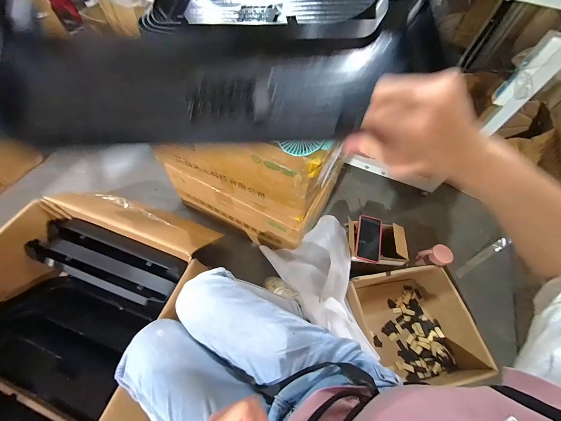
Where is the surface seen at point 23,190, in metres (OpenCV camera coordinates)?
(-1.159, -0.091, 1.088)

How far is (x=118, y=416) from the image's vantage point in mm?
507

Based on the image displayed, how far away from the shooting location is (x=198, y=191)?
886 millimetres

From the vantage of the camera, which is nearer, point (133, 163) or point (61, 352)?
point (61, 352)

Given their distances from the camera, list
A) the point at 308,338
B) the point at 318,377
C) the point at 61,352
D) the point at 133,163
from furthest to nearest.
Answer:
the point at 133,163, the point at 61,352, the point at 308,338, the point at 318,377

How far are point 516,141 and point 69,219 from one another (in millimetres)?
1645

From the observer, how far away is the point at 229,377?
468 mm

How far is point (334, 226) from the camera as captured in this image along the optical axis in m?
0.837

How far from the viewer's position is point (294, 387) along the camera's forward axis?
41.9 cm

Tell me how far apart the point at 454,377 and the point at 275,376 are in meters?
0.615

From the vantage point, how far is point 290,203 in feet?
2.233

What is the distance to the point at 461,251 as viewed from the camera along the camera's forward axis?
1002 millimetres

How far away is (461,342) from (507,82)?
0.810 m

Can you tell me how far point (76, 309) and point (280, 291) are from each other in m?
0.652

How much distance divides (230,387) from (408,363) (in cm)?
61.4

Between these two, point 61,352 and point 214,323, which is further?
point 61,352

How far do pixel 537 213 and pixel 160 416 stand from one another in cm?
62.0

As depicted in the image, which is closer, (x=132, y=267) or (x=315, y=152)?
(x=315, y=152)

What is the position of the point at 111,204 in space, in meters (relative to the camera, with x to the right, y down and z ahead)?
(-0.549, -0.020, 0.780)

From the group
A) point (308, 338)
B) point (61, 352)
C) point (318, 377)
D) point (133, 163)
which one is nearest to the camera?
point (318, 377)

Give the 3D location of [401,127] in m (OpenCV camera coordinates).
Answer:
(0.102, -0.069, 0.202)

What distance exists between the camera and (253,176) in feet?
2.144

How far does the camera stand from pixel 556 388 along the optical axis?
17.4 centimetres
